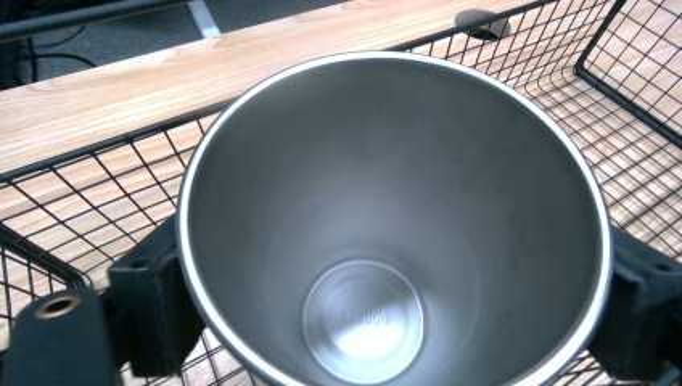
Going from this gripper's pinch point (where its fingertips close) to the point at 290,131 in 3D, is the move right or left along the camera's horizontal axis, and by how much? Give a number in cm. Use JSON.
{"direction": "left", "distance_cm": 2.4}

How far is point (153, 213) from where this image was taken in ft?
0.646

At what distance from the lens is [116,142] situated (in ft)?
0.412

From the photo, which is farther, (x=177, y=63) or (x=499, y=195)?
(x=177, y=63)

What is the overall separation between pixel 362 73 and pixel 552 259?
5.9 cm

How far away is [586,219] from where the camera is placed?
64mm

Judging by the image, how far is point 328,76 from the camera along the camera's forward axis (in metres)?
0.085

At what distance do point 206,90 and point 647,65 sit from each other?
35.0cm

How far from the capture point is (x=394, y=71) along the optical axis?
8.5cm

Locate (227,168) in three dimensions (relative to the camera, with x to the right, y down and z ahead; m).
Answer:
(-0.025, -0.006, 0.079)

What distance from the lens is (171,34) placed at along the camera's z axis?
1400 mm

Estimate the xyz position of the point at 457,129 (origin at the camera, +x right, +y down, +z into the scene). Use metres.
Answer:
(0.030, -0.016, 0.090)

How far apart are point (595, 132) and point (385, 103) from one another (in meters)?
0.220

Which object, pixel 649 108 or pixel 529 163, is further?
pixel 649 108

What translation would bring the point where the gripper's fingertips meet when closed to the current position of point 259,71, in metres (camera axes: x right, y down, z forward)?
(-0.071, -0.098, 0.151)

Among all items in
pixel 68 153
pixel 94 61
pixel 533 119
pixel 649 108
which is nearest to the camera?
pixel 533 119

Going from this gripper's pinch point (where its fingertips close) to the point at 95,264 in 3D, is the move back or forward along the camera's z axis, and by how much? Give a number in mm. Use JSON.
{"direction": "forward", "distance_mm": 65}

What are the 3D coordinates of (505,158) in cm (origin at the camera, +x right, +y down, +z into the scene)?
(4.0, -0.8, 8.4)

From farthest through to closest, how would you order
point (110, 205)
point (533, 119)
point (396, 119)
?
point (110, 205)
point (396, 119)
point (533, 119)

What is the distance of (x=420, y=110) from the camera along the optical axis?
0.300ft

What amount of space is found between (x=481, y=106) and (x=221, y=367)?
0.149 m

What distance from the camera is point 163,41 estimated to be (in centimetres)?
137.8

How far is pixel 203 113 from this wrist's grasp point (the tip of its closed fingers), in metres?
0.078

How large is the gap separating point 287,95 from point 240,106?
0.041 feet

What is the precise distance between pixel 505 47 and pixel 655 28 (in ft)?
0.505

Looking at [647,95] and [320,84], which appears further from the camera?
[647,95]

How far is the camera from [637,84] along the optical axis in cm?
26.8
